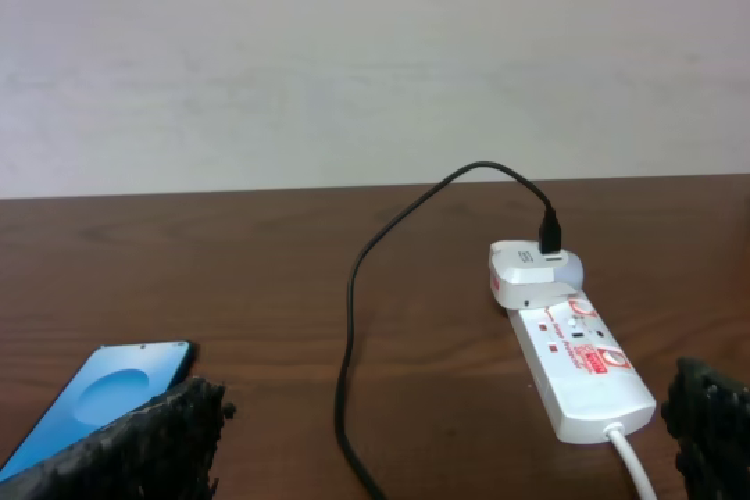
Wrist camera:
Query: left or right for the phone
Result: left
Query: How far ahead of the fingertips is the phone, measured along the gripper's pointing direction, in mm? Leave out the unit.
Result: 174
